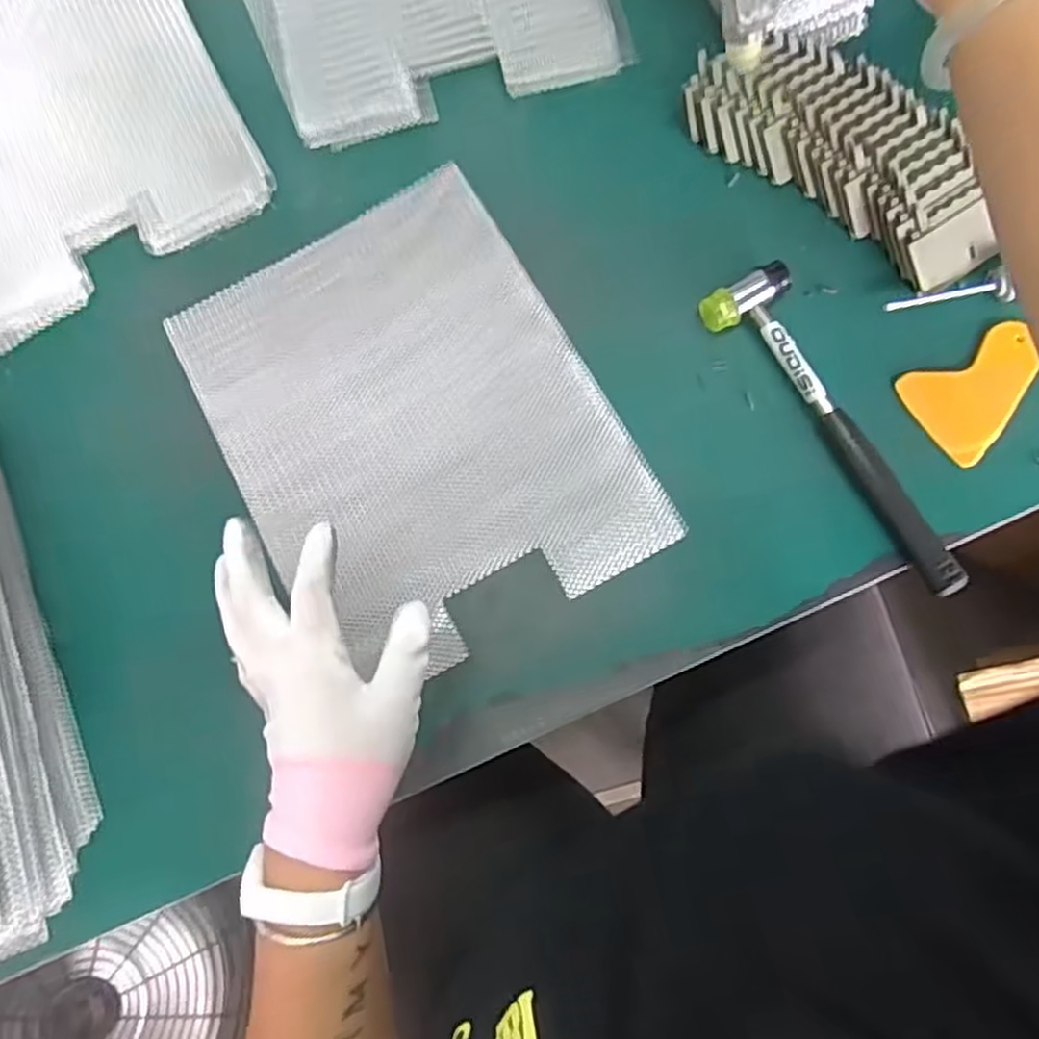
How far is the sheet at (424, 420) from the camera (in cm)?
51.1
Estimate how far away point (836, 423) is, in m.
0.48
